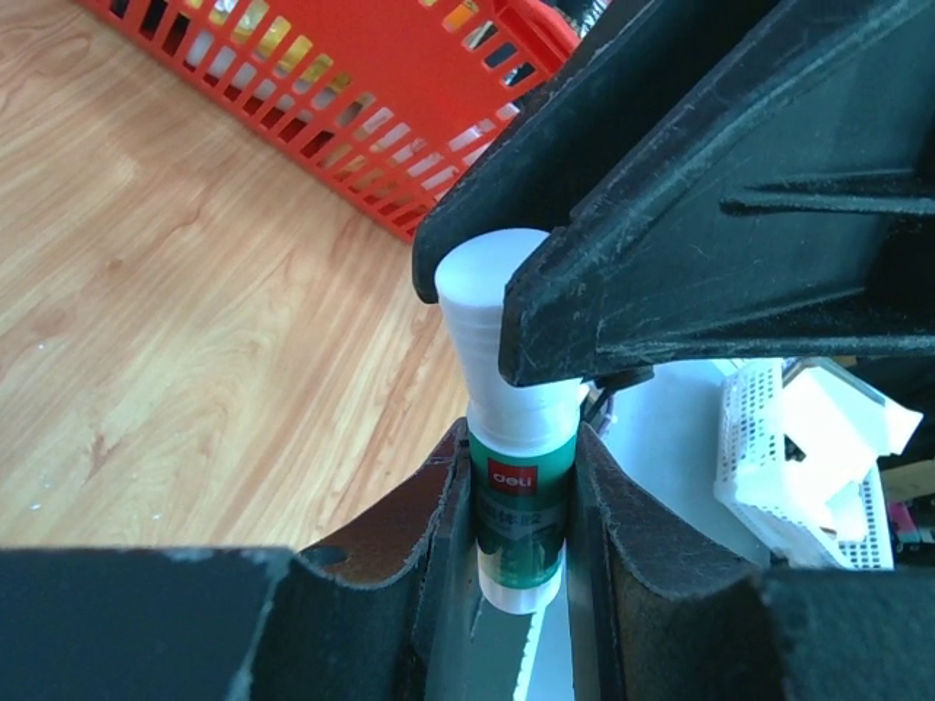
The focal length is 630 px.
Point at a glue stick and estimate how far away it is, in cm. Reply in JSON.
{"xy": [519, 416], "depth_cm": 10.3}
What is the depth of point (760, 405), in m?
0.78
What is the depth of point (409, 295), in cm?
52.6
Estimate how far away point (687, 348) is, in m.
0.09
